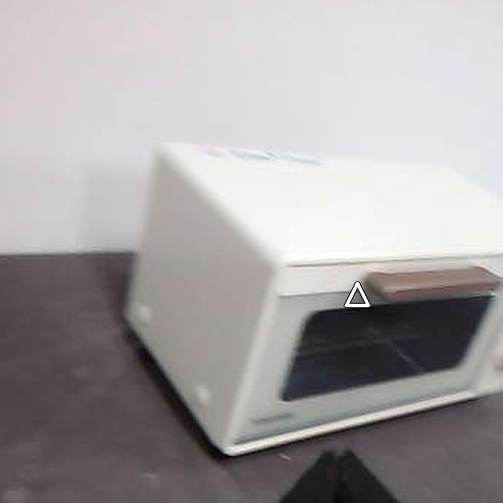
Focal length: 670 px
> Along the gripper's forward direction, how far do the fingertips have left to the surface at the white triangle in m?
0.374 m
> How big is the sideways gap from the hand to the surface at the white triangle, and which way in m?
0.014 m to the right
